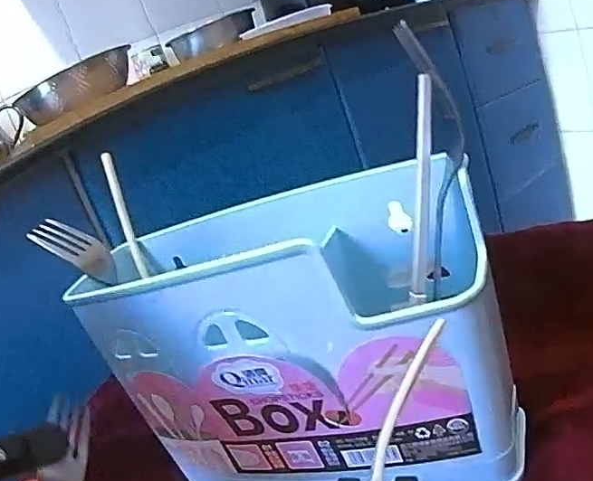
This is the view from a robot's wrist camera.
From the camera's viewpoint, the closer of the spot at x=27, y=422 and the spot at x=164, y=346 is the spot at x=164, y=346.
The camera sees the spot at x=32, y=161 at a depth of 646 mm.
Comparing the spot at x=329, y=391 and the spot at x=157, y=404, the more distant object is the spot at x=157, y=404.
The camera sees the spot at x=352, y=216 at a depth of 250 mm.
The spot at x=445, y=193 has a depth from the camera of 217 mm.
